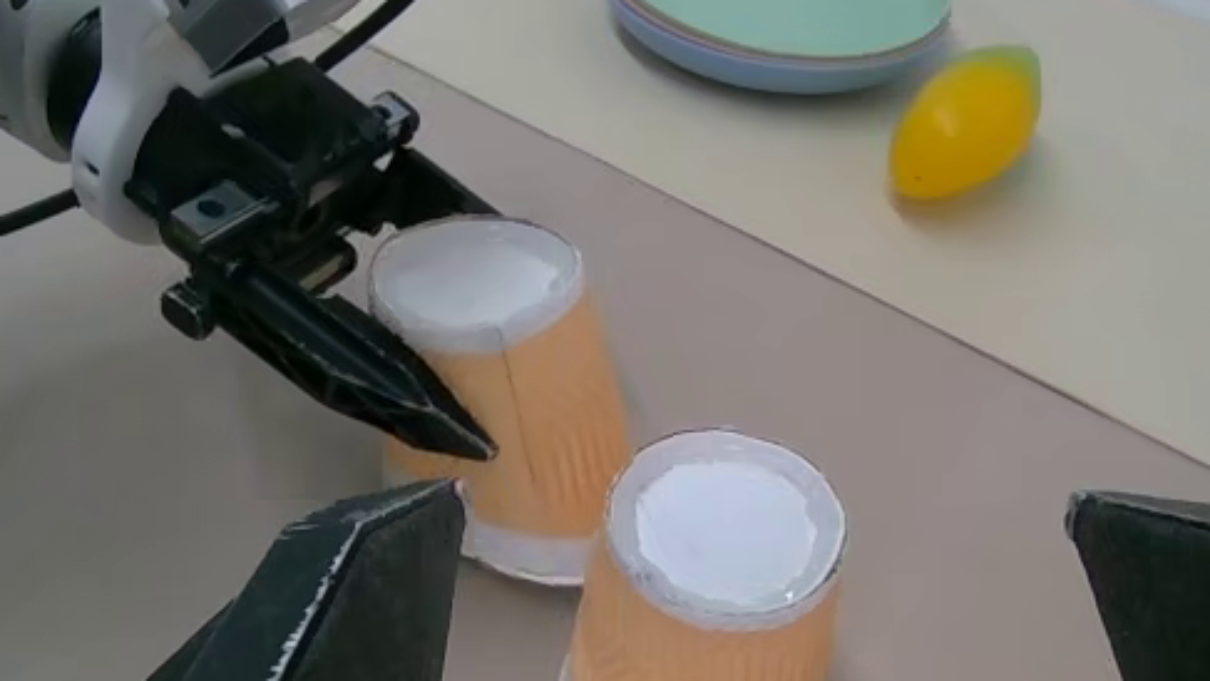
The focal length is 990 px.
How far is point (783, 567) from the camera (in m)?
0.211
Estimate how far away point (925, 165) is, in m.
0.431
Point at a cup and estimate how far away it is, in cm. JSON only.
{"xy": [483, 292], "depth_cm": 24.9}
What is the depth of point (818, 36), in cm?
53.0
